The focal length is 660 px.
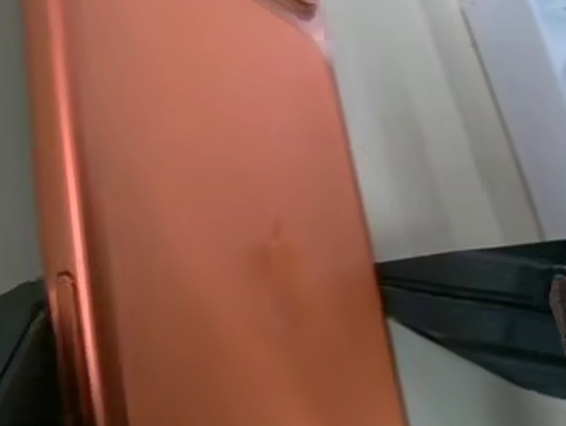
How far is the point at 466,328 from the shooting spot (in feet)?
0.433

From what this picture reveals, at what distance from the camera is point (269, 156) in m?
0.126

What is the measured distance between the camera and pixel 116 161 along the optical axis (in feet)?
0.293

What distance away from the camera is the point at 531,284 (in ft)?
0.419

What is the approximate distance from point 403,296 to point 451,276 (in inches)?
0.44

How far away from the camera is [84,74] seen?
8.9cm

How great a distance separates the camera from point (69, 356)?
0.256 ft

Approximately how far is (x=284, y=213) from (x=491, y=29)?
13.5 cm

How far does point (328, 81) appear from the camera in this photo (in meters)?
0.163

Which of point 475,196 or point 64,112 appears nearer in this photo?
point 64,112

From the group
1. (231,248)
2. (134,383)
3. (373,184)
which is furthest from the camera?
(373,184)

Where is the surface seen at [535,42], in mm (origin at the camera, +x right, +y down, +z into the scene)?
(83, -56, 217)

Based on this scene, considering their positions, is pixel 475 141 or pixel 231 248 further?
pixel 475 141

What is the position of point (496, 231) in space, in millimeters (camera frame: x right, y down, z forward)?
(64, 6, 197)

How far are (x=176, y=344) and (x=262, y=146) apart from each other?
0.157ft

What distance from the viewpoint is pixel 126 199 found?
89 millimetres

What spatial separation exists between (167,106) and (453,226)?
4.13 inches

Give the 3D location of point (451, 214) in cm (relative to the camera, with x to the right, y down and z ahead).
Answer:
(4.7, 0.1, 18.4)

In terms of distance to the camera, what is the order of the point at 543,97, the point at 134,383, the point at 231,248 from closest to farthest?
1. the point at 134,383
2. the point at 231,248
3. the point at 543,97

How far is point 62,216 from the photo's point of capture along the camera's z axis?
8.2 centimetres

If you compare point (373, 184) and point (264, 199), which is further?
point (373, 184)

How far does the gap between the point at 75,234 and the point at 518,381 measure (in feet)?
0.304

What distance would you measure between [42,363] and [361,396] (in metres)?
0.070
